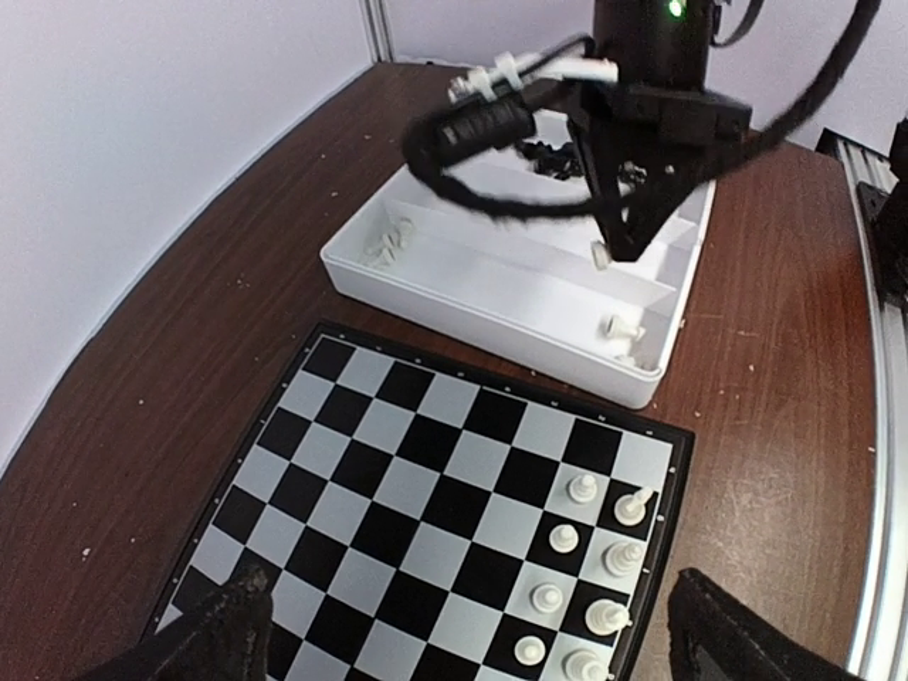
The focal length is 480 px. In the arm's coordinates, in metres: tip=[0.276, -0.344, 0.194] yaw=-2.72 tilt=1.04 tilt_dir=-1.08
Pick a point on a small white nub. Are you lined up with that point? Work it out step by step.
Small white nub: at (531, 649)
Where the gripper would land if it went straight down: (504, 629)
Offset right in the picture ~ 0.014 m
Offset up in the picture ~ -0.012 m
Picture right, in the arm's axes = (cos(yaw), sin(yaw)) = (cos(-2.72), sin(-2.72)) = (-0.912, -0.409)
Picture up, in the arm's axes = (-sin(yaw), cos(yaw)) = (0.409, -0.912)
Move = offset right * picture right + offset up * picture up = 0.014 * (-0.912, -0.409) + (-0.012) * (0.409, -0.912) = (-0.018, 0.005) m
Goal = tip + move = (0.276, -0.344) + (-0.018, 0.005) = (0.258, -0.339) m
Distance to move = sqrt((-0.018)**2 + 0.005**2) = 0.019 m
Lined up (within 0.02 m)? 0.019 < 0.02, so yes
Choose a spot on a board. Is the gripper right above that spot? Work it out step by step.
Board: at (392, 490)
Where the gripper would land if it went straight down: (504, 629)
Offset right in the picture ~ -0.066 m
Offset up in the picture ~ 0.081 m
Picture right, in the arm's axes = (cos(yaw), sin(yaw)) = (cos(-2.72), sin(-2.72)) = (-0.912, -0.409)
Picture up, in the arm's axes = (-sin(yaw), cos(yaw)) = (0.409, -0.912)
Move = offset right * picture right + offset up * picture up = -0.066 * (-0.912, -0.409) + 0.081 * (0.409, -0.912) = (0.093, -0.047) m
Goal = tip + move = (0.276, -0.344) + (0.093, -0.047) = (0.369, -0.391) m
Distance to move = sqrt(0.093**2 + (-0.047)**2) = 0.104 m
Lined up (within 0.02 m)? 0.104 >= 0.02, so no
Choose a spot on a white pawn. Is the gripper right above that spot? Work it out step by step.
White pawn: at (632, 504)
Where the gripper would land if it went straight down: (504, 629)
Offset right in the picture ~ 0.070 m
Offset up in the picture ~ 0.060 m
Picture right, in the arm's axes = (cos(yaw), sin(yaw)) = (cos(-2.72), sin(-2.72)) = (-0.912, -0.409)
Picture up, in the arm's axes = (-sin(yaw), cos(yaw)) = (0.409, -0.912)
Move = offset right * picture right + offset up * picture up = 0.070 * (-0.912, -0.409) + 0.060 * (0.409, -0.912) = (-0.039, -0.083) m
Goal = tip + move = (0.276, -0.344) + (-0.039, -0.083) = (0.237, -0.427) m
Distance to move = sqrt((-0.039)**2 + (-0.083)**2) = 0.092 m
Lined up (within 0.02 m)? 0.092 >= 0.02, so no
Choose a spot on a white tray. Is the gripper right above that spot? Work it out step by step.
White tray: at (515, 290)
Where the gripper would land if it went straight down: (504, 629)
Offset right in the picture ~ 0.014 m
Offset up in the picture ~ 0.242 m
Picture right, in the arm's axes = (cos(yaw), sin(yaw)) = (cos(-2.72), sin(-2.72)) = (-0.912, -0.409)
Picture up, in the arm's axes = (-sin(yaw), cos(yaw)) = (0.409, -0.912)
Move = offset right * picture right + offset up * picture up = 0.014 * (-0.912, -0.409) + 0.242 * (0.409, -0.912) = (0.086, -0.226) m
Goal = tip + move = (0.276, -0.344) + (0.086, -0.226) = (0.362, -0.570) m
Distance to move = sqrt(0.086**2 + (-0.226)**2) = 0.242 m
Lined up (within 0.02 m)? 0.242 >= 0.02, so no
